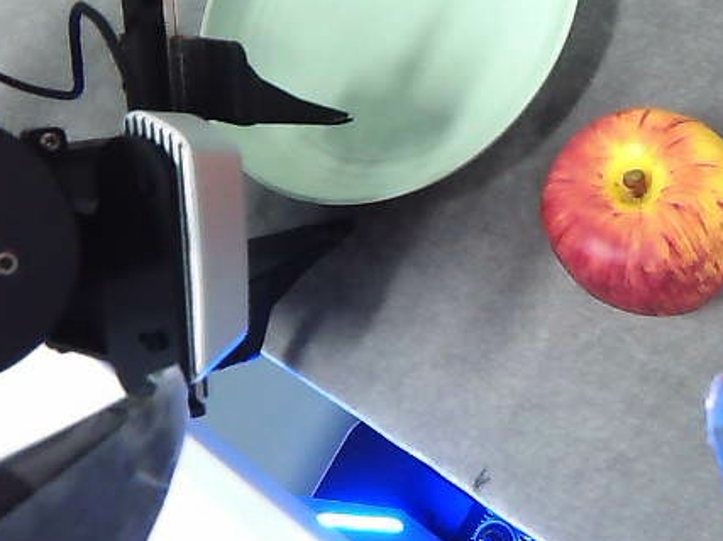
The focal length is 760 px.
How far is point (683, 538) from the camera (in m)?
0.277
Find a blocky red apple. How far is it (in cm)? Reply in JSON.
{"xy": [647, 208], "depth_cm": 24.9}
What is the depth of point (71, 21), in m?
0.468
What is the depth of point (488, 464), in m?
0.311
